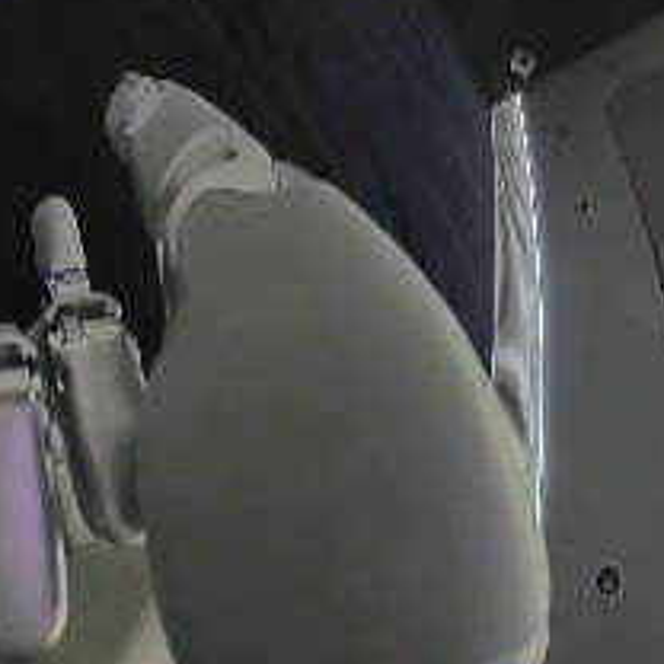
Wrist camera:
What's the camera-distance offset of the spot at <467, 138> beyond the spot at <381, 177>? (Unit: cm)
94
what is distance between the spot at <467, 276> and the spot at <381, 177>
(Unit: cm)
82
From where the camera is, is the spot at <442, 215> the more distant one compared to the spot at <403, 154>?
yes
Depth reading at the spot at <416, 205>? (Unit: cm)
159
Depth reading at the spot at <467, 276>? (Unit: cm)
201
